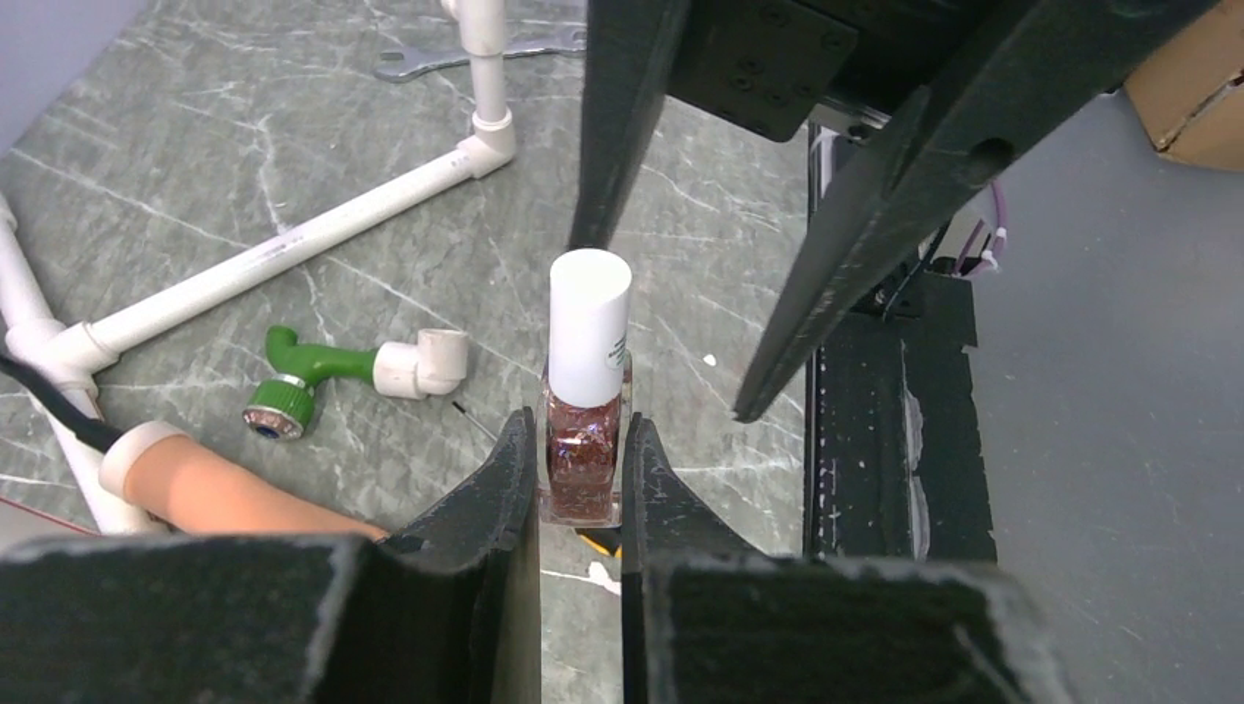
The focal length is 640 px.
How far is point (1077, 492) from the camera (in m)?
0.436
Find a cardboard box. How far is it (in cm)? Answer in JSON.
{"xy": [1186, 88], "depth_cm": 59.0}
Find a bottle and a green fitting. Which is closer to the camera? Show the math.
Bottle: pixel (584, 404), depth: about 13.0 cm
Green fitting: pixel (277, 414), depth: about 40.4 cm
Compare the depths: 13.0 < 40.4
Closer to the camera: bottle
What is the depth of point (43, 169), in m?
0.542
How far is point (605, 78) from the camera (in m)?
0.126
